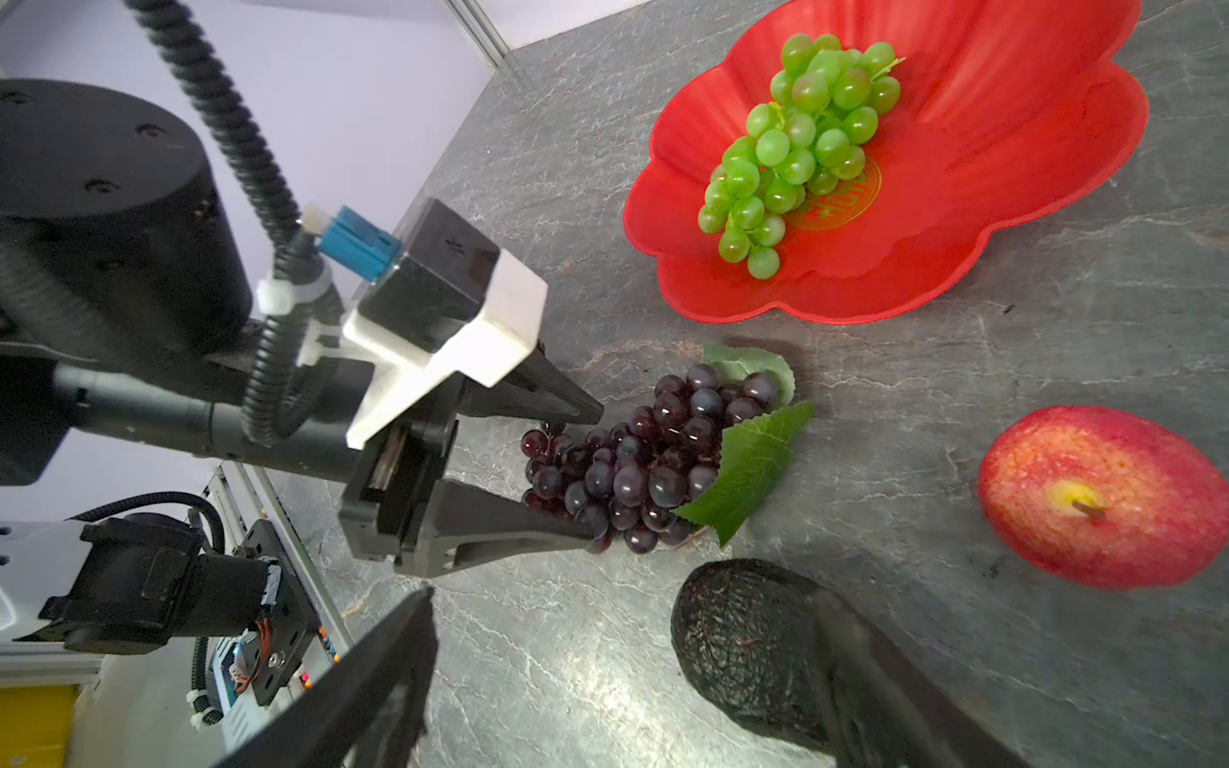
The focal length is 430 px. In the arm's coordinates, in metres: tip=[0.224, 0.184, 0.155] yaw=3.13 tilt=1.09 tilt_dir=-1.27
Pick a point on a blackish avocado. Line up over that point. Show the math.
Blackish avocado: pixel (738, 651)
Spot straight below the gripper: (738, 626)
Gap right in the picture ≈ -0.001 m
Gap up in the picture ≈ -0.008 m
Picture right, in the arm's axes = (cos(yaw), sin(yaw)) = (cos(3.13), sin(3.13)) = (-1.000, 0.012)
Picture up, in the arm's axes = (-sin(yaw), cos(yaw)) = (-0.012, -1.000)
Move = gap right × picture right + gap up × picture up = -0.001 × (-1.000, 0.012) + (-0.008) × (-0.012, -1.000) = (0.001, 0.008) m
New position = tip + move = (0.224, 0.184) + (0.001, 0.008) = (0.225, 0.192) m
Length of the move = √(0.001² + 0.008²) = 0.008 m
Already lined up (within 0.02 m)? 0.008 < 0.02, so yes
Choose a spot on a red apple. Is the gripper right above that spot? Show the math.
Red apple: pixel (1105, 498)
Spot straight below the gripper: (738, 626)
Gap right in the picture ≈ 0.118 m
Gap up in the picture ≈ 0.029 m
Picture right, in the arm's axes = (cos(yaw), sin(yaw)) = (cos(3.13), sin(3.13)) = (-1.000, 0.012)
Picture up, in the arm's axes = (-sin(yaw), cos(yaw)) = (-0.012, -1.000)
Move = gap right × picture right + gap up × picture up = 0.118 × (-1.000, 0.012) + 0.029 × (-0.012, -1.000) = (-0.118, -0.028) m
New position = tip + move = (0.224, 0.184) + (-0.118, -0.028) = (0.106, 0.156) m
Length of the move = √((-0.118)² + (-0.028)²) = 0.121 m
Lined up (within 0.02 m)? 0.121 ≥ 0.02, so no
